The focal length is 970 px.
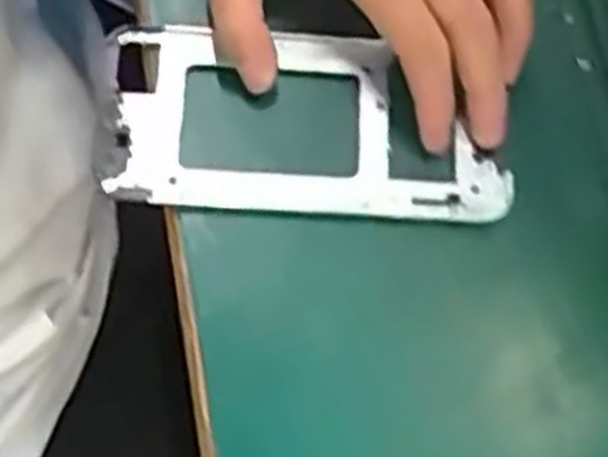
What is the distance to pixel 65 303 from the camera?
0.464 m

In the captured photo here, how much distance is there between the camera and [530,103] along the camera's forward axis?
0.413m

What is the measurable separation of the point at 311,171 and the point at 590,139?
0.383ft

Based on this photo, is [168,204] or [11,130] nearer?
[168,204]

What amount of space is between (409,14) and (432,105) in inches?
1.38

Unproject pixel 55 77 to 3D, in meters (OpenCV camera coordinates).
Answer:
(-0.126, -0.076, 0.485)

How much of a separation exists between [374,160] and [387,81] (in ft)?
0.111

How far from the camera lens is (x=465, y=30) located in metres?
0.362

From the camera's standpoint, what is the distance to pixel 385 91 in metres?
0.385

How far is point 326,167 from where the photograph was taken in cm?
37.5

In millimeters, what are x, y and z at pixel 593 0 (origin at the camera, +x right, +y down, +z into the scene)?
(121, -95, 408)

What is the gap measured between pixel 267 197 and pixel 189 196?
30mm

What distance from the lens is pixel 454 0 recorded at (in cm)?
36.3

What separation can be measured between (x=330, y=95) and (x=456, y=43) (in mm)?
53

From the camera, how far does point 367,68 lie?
0.386m

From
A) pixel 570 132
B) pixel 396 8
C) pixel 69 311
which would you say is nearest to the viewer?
pixel 396 8

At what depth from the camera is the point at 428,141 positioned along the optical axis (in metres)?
0.378

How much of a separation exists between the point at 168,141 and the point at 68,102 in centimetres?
13.8

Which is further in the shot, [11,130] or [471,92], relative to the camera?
[11,130]

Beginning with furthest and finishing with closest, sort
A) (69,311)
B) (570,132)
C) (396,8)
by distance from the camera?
1. (69,311)
2. (570,132)
3. (396,8)

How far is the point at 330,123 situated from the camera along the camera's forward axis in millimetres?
380

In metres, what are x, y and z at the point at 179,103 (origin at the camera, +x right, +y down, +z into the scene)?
(-0.049, -0.049, 0.377)

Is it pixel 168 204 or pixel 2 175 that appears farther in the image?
pixel 2 175
